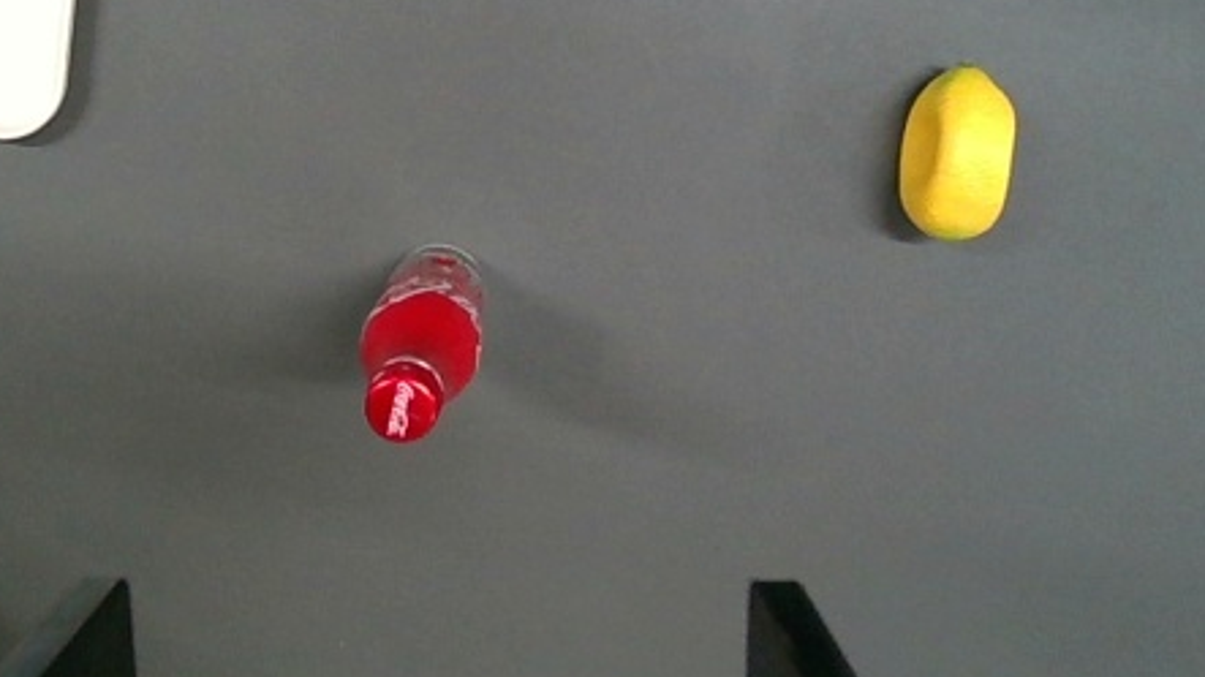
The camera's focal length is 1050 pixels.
Prompt: Excluding the object nearer the left edge of the view, which one remains, the red bottle seen at (422,324) or the lemon?
1) the lemon
2) the red bottle
Response: 1

Prompt: In a mirrored copy of the camera image, which side of the red bottle seen at (422,324) would the lemon appear on: right or left?
1) right
2) left
Response: 2

